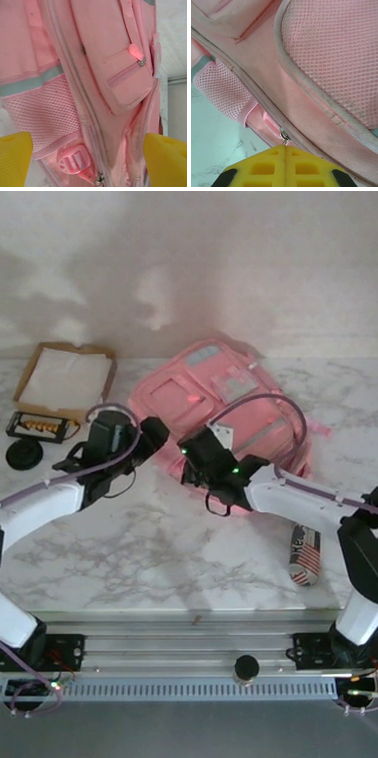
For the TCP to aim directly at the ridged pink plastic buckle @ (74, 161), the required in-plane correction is 16 millimeters to the left and 92 millimeters down.
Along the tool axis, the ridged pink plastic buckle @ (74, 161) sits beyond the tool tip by 52 millimeters.
